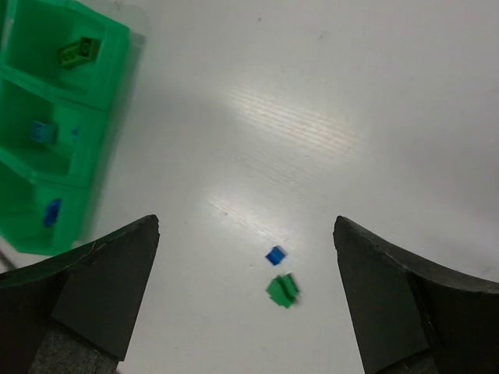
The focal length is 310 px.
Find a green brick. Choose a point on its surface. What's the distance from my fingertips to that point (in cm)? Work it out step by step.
Where the fingertips would meet: pixel (244, 223), depth ~ 14.9 cm
Green brick: pixel (76, 52), depth ~ 47.6 cm
Forward = object depth - fingertip depth = 47.6 - 14.9 = 32.7 cm
Right of the fingertips ~ -27.7 cm
Down from the fingertips ~ -22.7 cm
Distance = sqrt(forward**2 + right**2 + down**2) = sqrt(32.7**2 + (-27.7)**2 + (-22.7)**2) = 48.5 cm
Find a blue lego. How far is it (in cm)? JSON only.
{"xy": [274, 255], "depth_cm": 35.3}
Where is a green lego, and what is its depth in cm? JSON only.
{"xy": [282, 290], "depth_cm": 34.2}
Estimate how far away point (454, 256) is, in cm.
28.2
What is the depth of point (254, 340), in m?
0.373
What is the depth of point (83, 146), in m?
0.441
